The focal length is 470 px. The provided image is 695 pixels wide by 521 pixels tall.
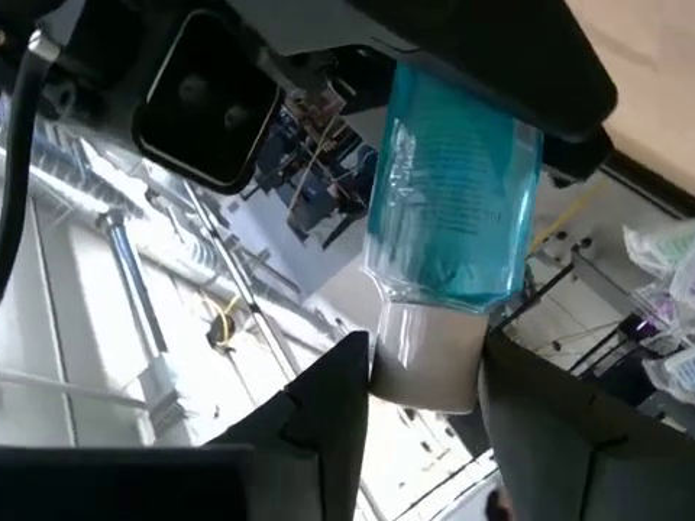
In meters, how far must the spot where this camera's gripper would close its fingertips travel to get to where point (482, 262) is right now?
0.03

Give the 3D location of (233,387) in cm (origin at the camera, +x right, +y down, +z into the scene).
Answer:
(-100.6, 113.3, 424.0)

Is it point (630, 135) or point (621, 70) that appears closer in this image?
point (621, 70)

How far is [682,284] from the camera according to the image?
139 millimetres

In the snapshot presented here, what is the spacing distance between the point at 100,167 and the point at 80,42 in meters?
5.20

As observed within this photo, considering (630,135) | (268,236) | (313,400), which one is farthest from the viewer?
(268,236)

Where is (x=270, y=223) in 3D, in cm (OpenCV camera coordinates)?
(-80.2, -38.5, 499.1)

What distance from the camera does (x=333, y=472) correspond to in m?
0.07

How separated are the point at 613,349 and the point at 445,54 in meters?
2.88

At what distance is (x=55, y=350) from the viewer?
3267 millimetres

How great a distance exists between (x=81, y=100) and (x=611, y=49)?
0.36 meters

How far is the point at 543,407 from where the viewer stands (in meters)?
0.07

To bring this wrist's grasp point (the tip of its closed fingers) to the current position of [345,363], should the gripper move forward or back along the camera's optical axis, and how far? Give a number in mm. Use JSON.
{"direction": "back", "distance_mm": 22}

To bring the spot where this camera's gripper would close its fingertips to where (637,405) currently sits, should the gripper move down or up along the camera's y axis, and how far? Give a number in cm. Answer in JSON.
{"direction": "down", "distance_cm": 70.1}

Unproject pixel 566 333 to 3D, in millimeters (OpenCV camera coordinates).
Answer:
(1652, 551, 3412)

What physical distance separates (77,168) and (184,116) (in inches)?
197.58

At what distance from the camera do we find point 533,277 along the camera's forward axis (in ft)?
11.60

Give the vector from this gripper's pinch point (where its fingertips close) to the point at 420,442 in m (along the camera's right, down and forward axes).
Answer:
(0.605, 1.516, 3.797)

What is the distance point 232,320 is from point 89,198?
173.2 cm

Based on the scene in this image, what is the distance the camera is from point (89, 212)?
4.54 metres

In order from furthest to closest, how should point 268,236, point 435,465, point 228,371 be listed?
point 268,236 → point 228,371 → point 435,465

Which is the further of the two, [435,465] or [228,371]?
[228,371]

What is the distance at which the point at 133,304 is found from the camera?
4.15 m

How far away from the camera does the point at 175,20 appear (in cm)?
13.4

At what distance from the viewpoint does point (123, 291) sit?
13.814 feet

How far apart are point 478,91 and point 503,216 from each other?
2.4 centimetres

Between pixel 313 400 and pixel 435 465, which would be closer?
pixel 313 400
